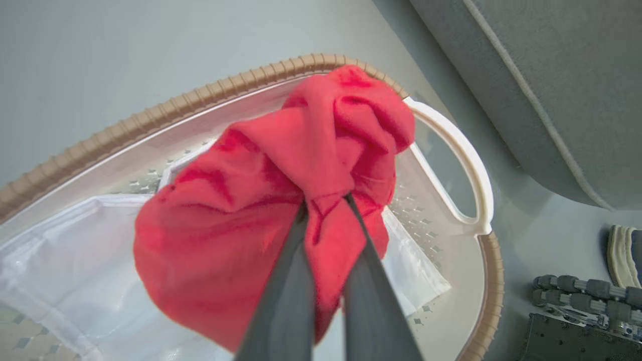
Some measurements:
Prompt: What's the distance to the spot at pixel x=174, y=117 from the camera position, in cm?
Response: About 12.5 centimetres.

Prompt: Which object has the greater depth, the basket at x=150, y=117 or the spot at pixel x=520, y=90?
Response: That would be the spot at pixel x=520, y=90.

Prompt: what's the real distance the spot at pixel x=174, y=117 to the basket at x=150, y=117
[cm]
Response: My estimate is 1.1 centimetres.

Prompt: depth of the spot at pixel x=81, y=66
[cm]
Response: I'd estimate 23.6 centimetres.

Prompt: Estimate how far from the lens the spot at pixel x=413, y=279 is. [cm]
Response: 21.4 centimetres from the camera.

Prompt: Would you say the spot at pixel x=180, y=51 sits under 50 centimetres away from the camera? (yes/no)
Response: Yes.

